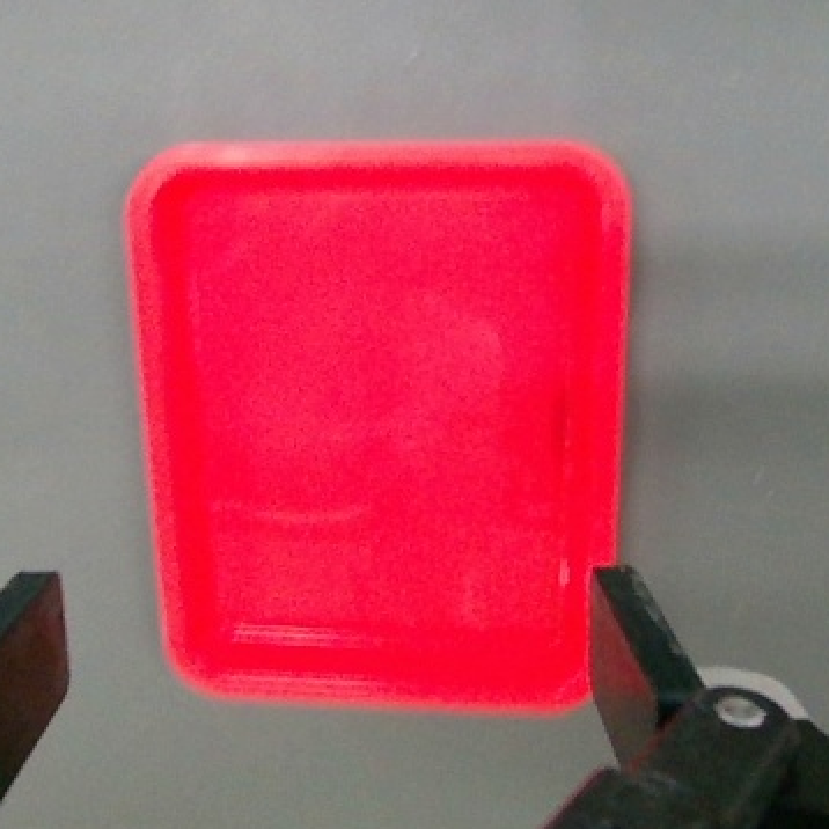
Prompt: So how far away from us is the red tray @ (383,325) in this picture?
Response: 51.0 centimetres

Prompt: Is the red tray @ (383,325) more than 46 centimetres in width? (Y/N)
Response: N

